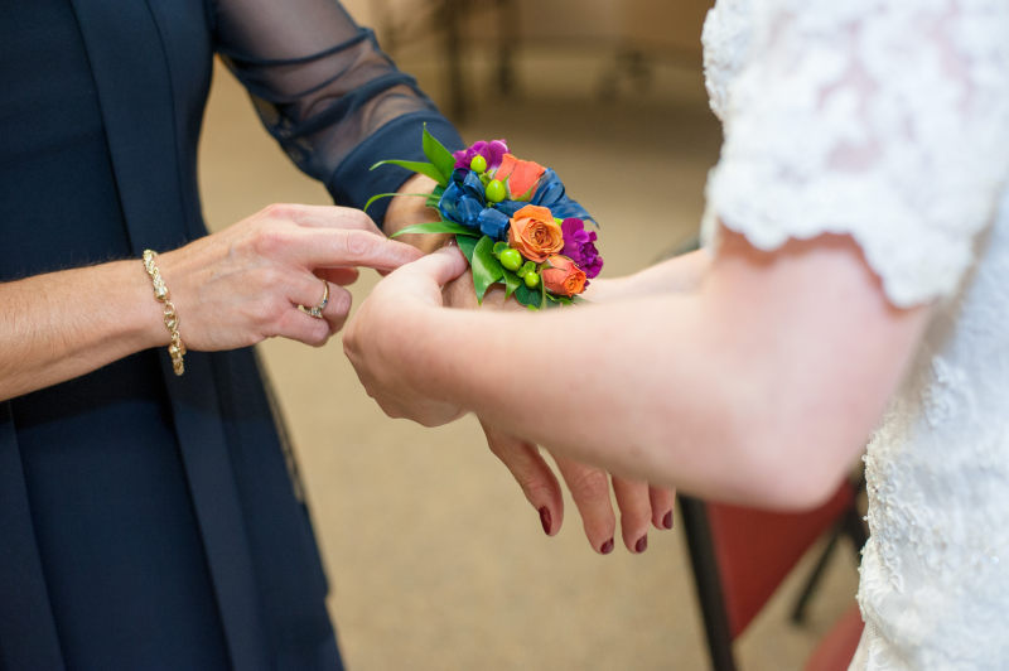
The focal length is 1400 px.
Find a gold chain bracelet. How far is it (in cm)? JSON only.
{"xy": [168, 313], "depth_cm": 74.0}
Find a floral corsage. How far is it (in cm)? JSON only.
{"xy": [508, 221], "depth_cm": 74.8}
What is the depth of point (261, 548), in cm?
90.0
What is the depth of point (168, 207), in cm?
81.5
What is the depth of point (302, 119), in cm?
87.3
